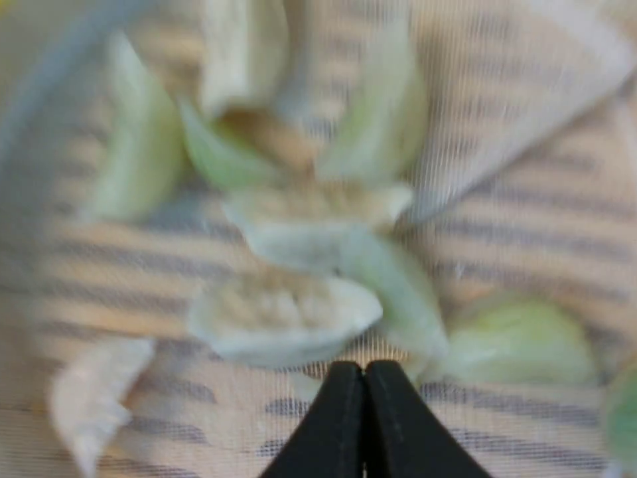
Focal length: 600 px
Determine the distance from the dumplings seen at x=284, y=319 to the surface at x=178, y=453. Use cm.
6.1 cm
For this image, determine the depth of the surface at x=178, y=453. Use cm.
20.6 cm
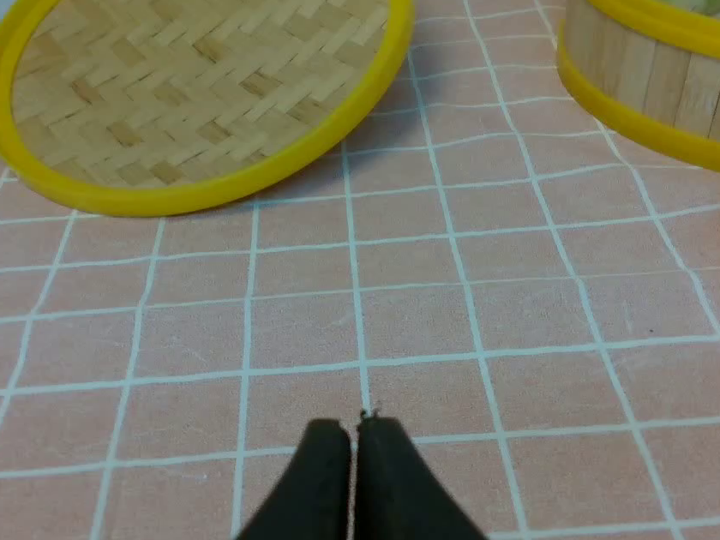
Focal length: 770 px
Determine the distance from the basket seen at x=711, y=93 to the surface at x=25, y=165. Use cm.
34.2 cm
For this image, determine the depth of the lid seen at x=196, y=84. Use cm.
45.0 cm
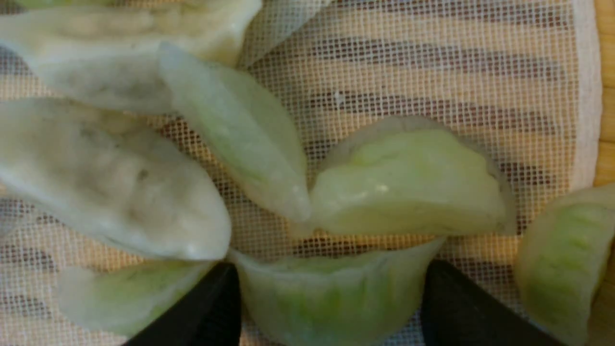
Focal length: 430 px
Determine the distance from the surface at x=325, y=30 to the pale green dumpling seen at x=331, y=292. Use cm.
6.8 cm
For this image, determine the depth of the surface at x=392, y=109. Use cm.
11.6 cm
